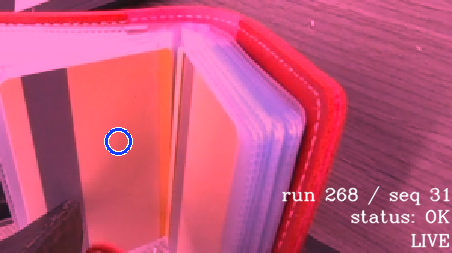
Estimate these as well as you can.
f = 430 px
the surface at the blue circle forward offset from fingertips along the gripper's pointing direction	10 mm.
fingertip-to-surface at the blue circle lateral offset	14 mm left.
